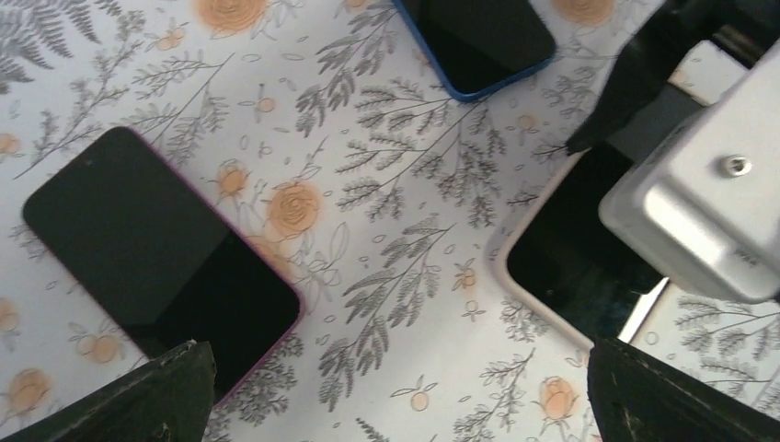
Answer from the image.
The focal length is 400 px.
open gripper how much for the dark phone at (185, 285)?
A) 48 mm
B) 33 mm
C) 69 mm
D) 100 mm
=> C)
